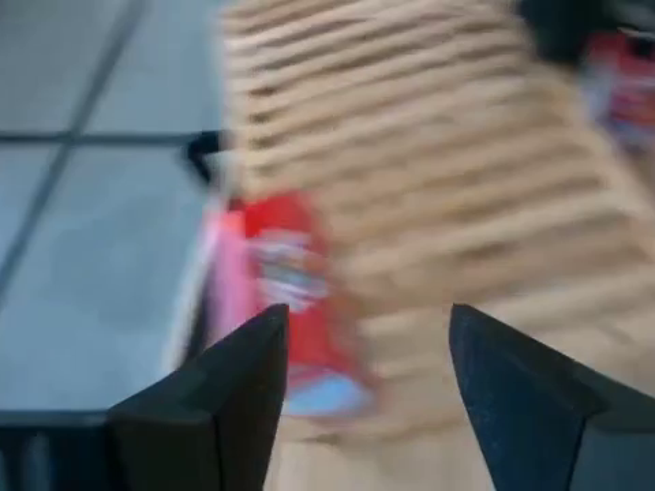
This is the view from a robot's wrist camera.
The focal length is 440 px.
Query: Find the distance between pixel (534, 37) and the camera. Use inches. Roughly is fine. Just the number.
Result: 12
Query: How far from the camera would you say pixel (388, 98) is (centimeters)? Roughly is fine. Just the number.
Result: 33
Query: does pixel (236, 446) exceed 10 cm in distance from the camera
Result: No
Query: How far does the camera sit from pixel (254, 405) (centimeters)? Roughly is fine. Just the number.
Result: 7
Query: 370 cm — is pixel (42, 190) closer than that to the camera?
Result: Yes
